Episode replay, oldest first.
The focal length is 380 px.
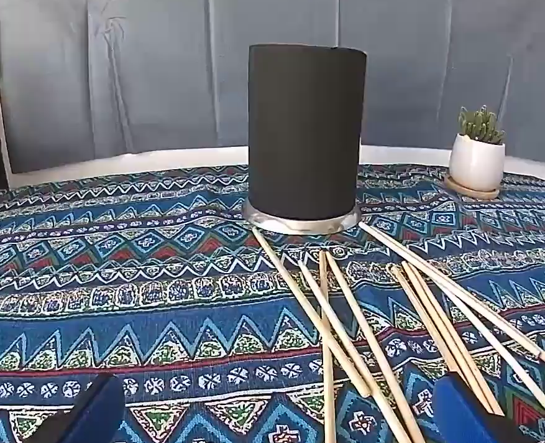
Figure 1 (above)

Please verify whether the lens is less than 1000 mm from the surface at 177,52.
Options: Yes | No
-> Yes
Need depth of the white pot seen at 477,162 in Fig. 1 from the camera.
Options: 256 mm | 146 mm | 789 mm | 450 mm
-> 450 mm
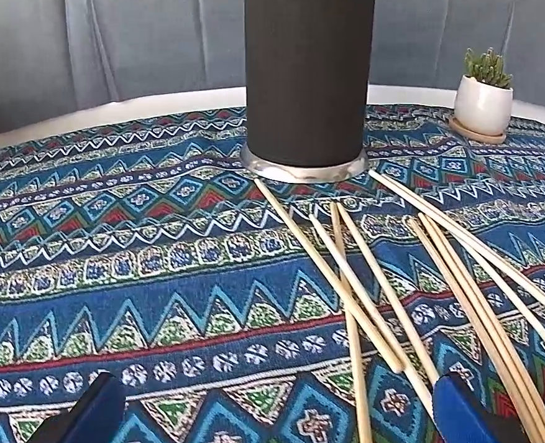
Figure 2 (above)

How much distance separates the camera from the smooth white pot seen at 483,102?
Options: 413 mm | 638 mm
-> 413 mm
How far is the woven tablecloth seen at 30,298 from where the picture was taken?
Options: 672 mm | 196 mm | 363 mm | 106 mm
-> 196 mm
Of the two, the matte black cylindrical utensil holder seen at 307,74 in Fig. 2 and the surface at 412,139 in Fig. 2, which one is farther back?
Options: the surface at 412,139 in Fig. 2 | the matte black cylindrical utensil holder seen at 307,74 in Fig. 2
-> the surface at 412,139 in Fig. 2
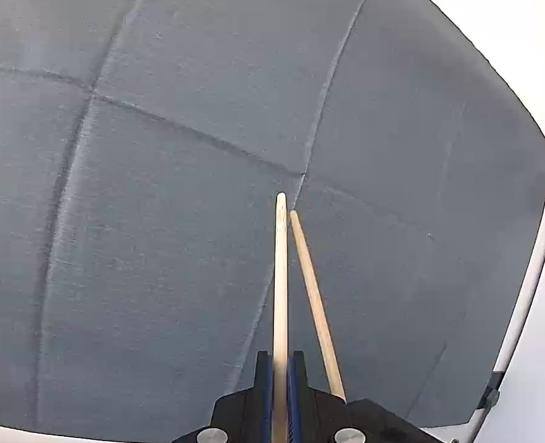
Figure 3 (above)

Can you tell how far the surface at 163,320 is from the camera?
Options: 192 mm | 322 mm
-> 322 mm
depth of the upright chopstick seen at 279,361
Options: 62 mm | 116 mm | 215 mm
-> 116 mm
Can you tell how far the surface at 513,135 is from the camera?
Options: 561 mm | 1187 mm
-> 561 mm
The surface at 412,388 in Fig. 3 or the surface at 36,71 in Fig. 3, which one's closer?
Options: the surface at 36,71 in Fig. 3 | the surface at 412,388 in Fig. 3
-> the surface at 36,71 in Fig. 3
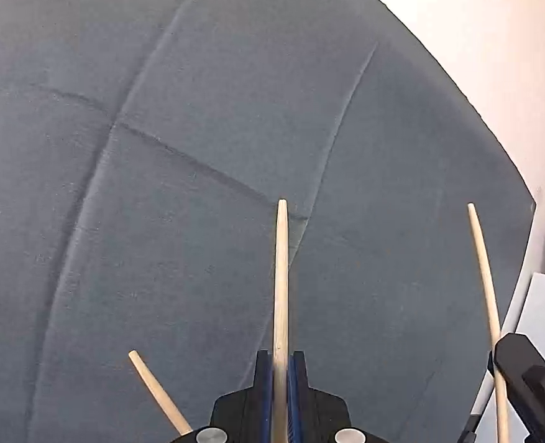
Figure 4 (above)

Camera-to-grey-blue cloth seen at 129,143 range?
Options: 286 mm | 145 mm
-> 286 mm
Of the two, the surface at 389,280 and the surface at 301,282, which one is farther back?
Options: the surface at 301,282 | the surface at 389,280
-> the surface at 389,280
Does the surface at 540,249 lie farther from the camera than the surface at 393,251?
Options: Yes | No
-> Yes
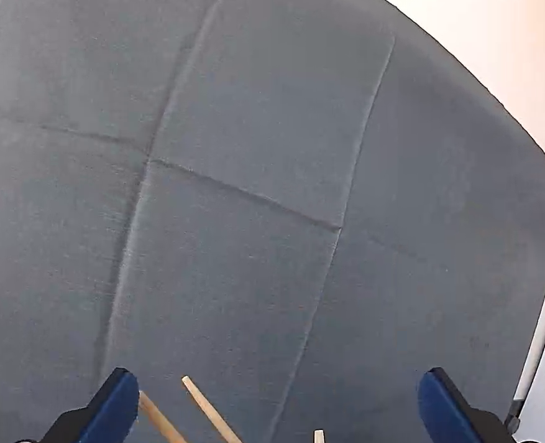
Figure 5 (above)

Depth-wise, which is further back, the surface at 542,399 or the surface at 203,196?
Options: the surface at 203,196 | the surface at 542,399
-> the surface at 542,399
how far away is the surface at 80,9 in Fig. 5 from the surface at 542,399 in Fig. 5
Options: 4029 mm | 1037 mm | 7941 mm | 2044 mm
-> 1037 mm
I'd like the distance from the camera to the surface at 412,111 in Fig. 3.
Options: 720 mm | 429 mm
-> 429 mm
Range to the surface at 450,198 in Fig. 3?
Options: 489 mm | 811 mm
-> 489 mm
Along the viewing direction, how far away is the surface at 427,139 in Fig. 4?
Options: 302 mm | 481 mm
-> 481 mm
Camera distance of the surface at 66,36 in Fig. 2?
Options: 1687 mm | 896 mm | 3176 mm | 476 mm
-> 476 mm
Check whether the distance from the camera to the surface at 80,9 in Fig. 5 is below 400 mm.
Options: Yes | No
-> Yes
